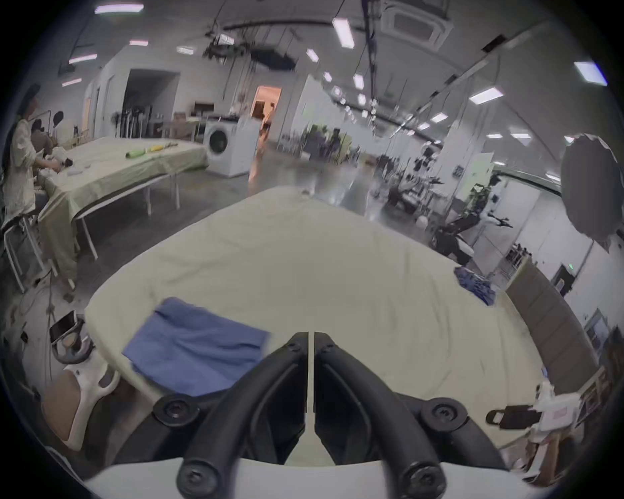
<question>Report the depth value at the spot at pixel 376,98. Report lengths in meters. Tell me briefly.</question>
<answer>The depth is 5.88 metres.</answer>
<question>As seen in the photo, which lies farther from the camera: the spot at pixel 246,94 or the spot at pixel 274,263? Tell me briefly.</question>
<answer>the spot at pixel 246,94</answer>
<question>How far away does the spot at pixel 272,168 sit from the point where this was shot (meters)? Tell me briefly.</question>
<answer>It's 3.65 metres away.</answer>
<question>Now find how far the spot at pixel 147,243 is from the spot at pixel 376,98. Report lengths in meters. Tell me briefly.</question>
<answer>Roughly 8.71 metres in a straight line.</answer>
